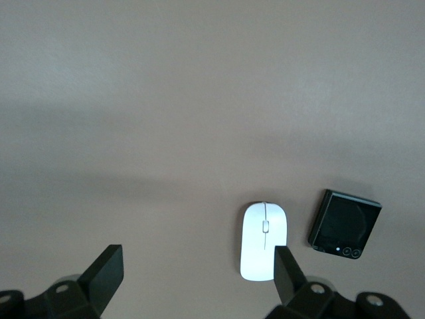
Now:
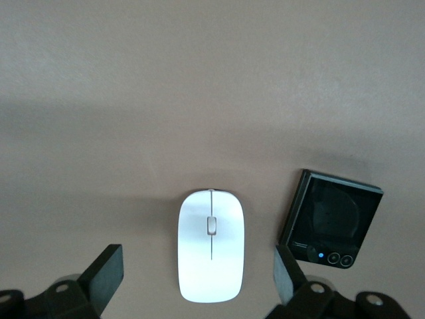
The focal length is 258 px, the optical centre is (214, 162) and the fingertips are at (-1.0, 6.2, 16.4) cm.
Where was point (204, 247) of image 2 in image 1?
[260, 241]
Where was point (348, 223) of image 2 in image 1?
[357, 227]
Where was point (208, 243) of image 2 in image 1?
[263, 238]
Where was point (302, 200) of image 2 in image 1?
[326, 210]
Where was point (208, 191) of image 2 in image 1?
[263, 203]
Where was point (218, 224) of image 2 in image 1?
[270, 226]
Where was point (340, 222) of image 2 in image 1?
[351, 226]
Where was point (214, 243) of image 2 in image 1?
[266, 239]
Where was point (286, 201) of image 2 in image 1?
[314, 210]
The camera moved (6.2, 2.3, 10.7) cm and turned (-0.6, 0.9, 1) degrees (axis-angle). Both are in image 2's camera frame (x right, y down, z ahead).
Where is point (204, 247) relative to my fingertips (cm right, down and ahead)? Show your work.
Match in image 1: (260, 241)
Lens distortion: small
Without the rotation = (260, 241) rotated by (0.6, -0.9, -1) degrees = (257, 237)
Disparity in x = 257 - 204 = 53 px
Pixels from centre = 257 - 214 = 43 px
Depth = (focal length · move right - pixels from centre · move ahead) / disparity = (258 · 6.2 - 43 · 10.7) / 53 = (1599.6 - 460.1) / 53 = 1139.5 / 53 = 21.5 cm
Right of the camera = (x - centre x) · depth / focal length = (204 - 214) · 21.5 / 258 = -0.8 cm
Down from the camera = (y - centre y) · depth / focal length = (247 - 162) · 21.5 / 258 = 7.1 cm
Offset = (right, down, depth) - fingertips = (-0.8, 7.1, 21.5) - (-1.0, 6.2, 16.4) = (0.2, 0.9, 5.1) cm
Would closing now pinch that exact spot? no
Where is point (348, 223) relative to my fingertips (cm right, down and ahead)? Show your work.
Match in image 1: (357, 227)
Lens distortion: small
Without the rotation = (357, 227) rotated by (0.6, -0.9, -1) degrees = (352, 221)
Disparity in x = 352 - 348 = 4 px, too small to triangulate
Depth by eye ≈ 23.7 cm
Right of the camera ≈ 12.5 cm
Down from the camera ≈ 5.7 cm
Offset = (right, down, depth) - fingertips = (12.5, 5.7, 23.7) - (-1.0, 6.2, 16.4) = (13.5, -0.5, 7.3) cm
Would closing now pinch that exact spot? no
